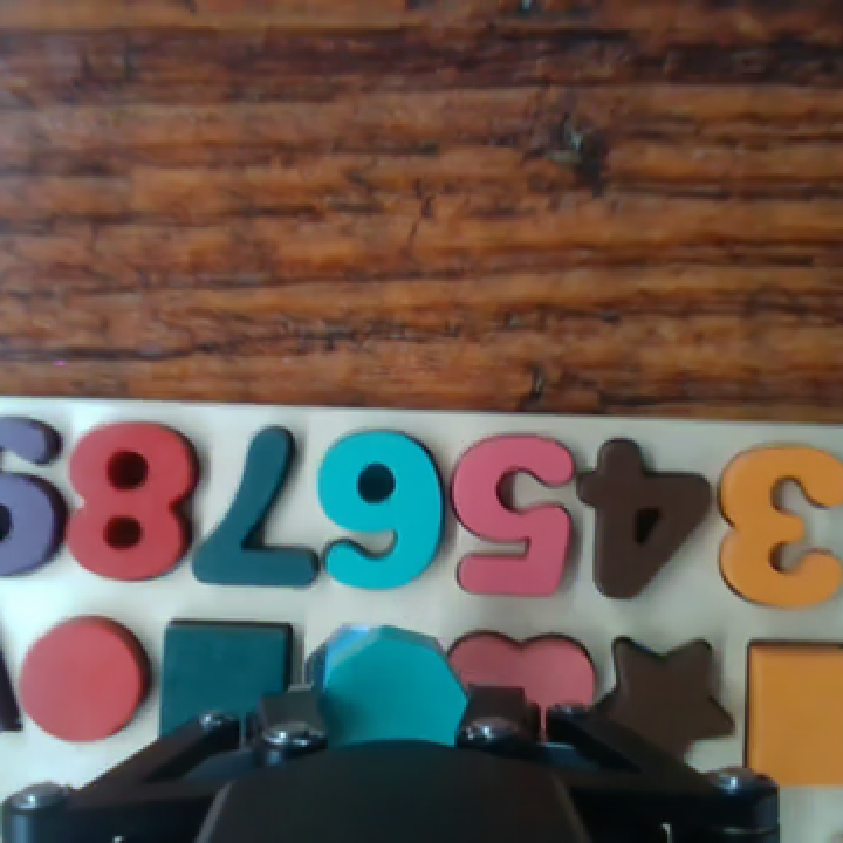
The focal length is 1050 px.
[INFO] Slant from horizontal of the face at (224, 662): 2°
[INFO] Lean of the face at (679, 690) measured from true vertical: 88°
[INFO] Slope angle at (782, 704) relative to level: 4°
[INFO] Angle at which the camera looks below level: 90°
